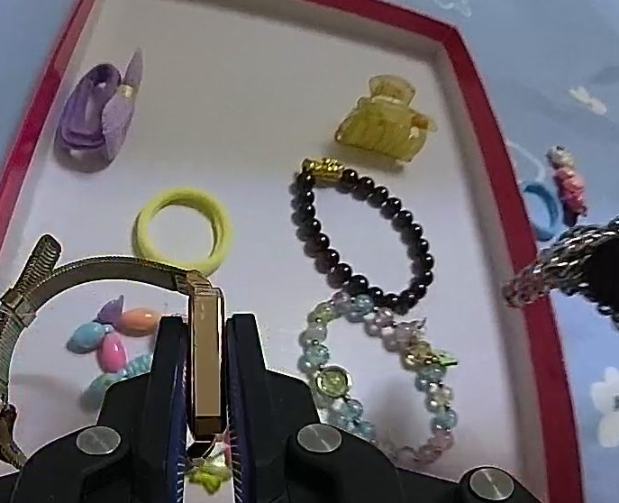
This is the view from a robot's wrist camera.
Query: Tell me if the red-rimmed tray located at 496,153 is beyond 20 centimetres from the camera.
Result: yep
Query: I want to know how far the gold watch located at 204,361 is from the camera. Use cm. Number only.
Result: 10.9
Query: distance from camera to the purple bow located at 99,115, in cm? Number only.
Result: 20.0
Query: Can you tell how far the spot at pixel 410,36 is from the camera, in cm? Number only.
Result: 31.6
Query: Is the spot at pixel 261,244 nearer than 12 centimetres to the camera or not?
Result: nope
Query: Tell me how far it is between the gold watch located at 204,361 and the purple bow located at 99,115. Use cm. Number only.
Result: 13.2
